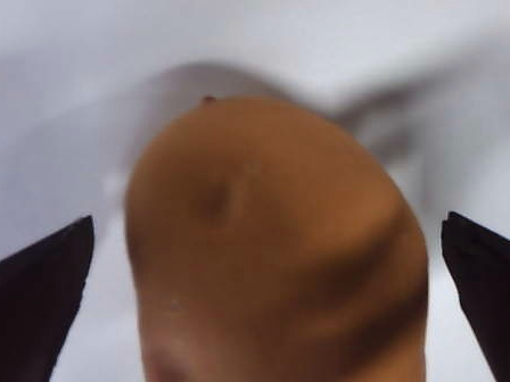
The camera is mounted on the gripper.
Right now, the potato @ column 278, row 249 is 4 centimeters from the gripper tips.
